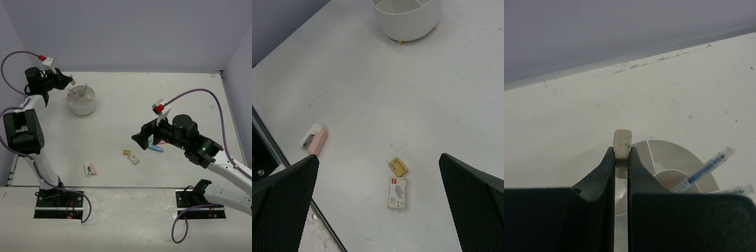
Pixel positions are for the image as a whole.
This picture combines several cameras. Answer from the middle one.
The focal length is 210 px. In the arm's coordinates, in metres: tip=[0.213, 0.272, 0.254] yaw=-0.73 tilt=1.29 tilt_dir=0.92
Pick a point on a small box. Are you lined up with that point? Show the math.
Small box: pixel (397, 192)
Going straight down, the gripper lands at: (416, 191)
Error right in the image ≈ -0.033 m
Error up in the image ≈ -0.004 m
Image right, in the arm's axes = (cos(yaw), sin(yaw)) = (cos(-0.73), sin(-0.73)) = (0.745, -0.667)
Image up, in the arm's axes = (-sin(yaw), cos(yaw)) = (0.667, 0.745)
Move = error right × image right + error up × image up = -0.033 × (0.745, -0.667) + (-0.004) × (0.667, 0.745) = (-0.027, 0.019) m
Target = tip + move = (0.213, 0.272) + (-0.027, 0.019) = (0.186, 0.291) m
Length of the move = √((-0.027)² + 0.019²) = 0.033 m
Lined up (within 0.02 m)? 0.033 ≥ 0.02, so no
